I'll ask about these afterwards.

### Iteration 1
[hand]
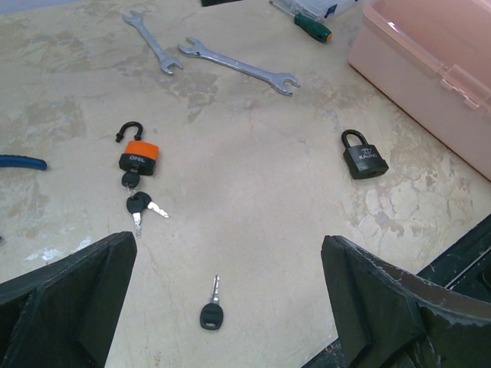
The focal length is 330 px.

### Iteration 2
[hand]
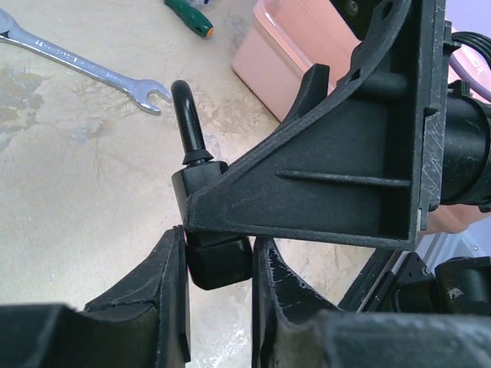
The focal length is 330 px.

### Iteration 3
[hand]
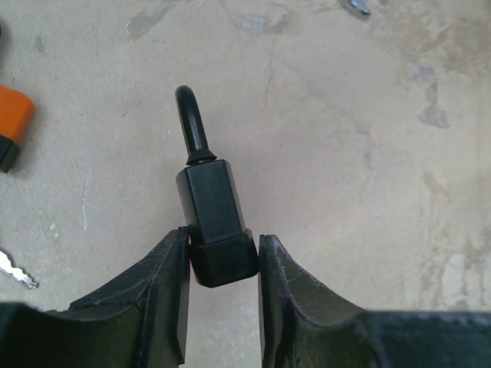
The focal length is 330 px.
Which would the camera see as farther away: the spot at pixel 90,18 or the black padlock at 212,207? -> the spot at pixel 90,18
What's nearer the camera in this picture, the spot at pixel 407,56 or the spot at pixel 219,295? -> the spot at pixel 219,295
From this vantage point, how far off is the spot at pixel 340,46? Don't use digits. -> twenty-six centimetres
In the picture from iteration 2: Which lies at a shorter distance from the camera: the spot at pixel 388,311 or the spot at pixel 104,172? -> the spot at pixel 104,172
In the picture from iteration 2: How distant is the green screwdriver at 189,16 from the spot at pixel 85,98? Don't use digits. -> twenty-two centimetres
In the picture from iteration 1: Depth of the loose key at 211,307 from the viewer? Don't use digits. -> thirty-eight centimetres
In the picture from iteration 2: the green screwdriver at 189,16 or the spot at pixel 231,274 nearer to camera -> the spot at pixel 231,274
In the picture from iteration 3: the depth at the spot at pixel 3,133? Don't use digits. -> seventeen centimetres
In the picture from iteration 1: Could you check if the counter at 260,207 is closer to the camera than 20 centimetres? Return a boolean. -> false
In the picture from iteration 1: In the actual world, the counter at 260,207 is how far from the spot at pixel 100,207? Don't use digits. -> twenty-one centimetres
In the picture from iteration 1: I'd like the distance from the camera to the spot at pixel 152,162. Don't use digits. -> forty-four centimetres
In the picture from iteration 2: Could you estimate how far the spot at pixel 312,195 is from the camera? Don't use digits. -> thirteen centimetres
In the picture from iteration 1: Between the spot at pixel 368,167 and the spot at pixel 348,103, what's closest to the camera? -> the spot at pixel 368,167
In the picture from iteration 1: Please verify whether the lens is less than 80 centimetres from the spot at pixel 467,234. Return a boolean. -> true
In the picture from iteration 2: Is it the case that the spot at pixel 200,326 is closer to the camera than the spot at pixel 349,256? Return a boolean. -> true
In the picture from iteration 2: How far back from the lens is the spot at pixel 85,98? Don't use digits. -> thirty-eight centimetres
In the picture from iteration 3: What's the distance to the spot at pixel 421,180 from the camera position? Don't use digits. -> twenty-seven centimetres
